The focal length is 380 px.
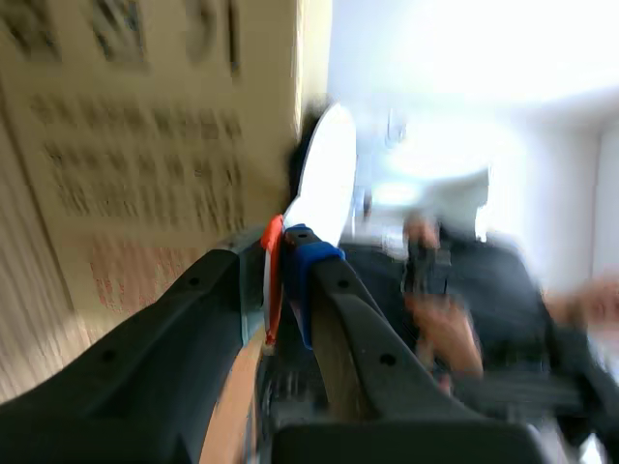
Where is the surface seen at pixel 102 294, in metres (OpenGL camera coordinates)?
(-0.092, -0.028, -0.162)

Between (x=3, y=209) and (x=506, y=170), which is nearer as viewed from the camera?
(x=3, y=209)

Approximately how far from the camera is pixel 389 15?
1730 mm

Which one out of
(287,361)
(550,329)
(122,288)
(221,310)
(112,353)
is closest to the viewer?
(112,353)

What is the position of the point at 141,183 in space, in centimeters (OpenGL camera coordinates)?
(-6.0, 1.6, -13.1)

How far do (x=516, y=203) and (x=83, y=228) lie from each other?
2785mm

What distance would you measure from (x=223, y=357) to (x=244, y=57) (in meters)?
0.080

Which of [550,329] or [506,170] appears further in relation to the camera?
[506,170]

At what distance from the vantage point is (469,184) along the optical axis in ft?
8.943

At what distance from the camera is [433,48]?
75.77 inches

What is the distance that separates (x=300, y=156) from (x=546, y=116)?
2.859 m

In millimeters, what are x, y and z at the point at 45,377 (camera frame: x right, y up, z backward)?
(-116, -64, -161)

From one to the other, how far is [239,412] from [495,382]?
1.690ft

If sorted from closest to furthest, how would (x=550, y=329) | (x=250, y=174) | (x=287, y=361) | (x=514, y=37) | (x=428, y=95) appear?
(x=250, y=174), (x=287, y=361), (x=550, y=329), (x=514, y=37), (x=428, y=95)

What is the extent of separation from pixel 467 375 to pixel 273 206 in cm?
77.1

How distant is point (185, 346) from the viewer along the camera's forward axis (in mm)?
70

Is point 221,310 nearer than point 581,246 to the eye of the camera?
Yes

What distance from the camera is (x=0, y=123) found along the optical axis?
126mm

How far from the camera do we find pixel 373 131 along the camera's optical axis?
8.727ft

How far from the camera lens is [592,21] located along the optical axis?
159.4 centimetres

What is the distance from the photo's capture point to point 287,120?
112mm

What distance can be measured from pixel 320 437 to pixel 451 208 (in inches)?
115.21

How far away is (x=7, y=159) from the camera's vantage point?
0.427ft
